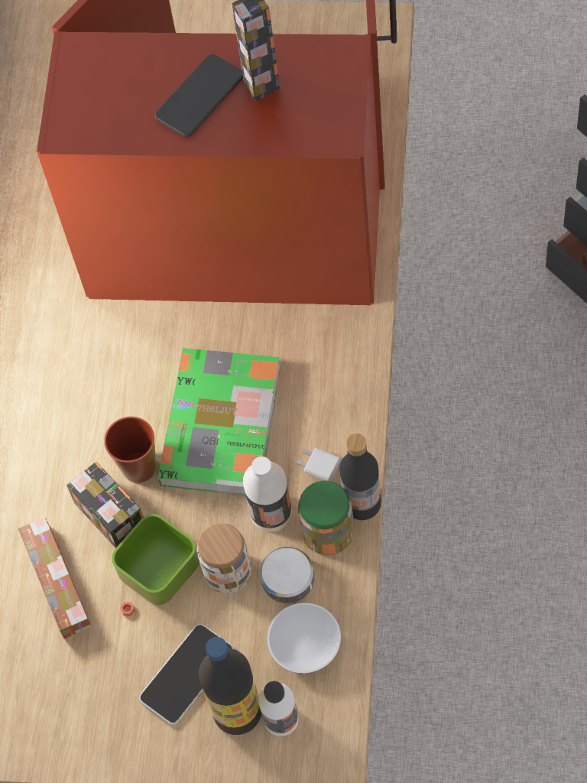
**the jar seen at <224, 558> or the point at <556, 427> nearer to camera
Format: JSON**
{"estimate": "jar seen at <224, 558>"}

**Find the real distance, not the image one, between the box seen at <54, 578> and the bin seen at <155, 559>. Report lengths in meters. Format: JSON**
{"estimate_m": 0.16}

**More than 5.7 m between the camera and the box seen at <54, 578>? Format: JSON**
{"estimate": false}

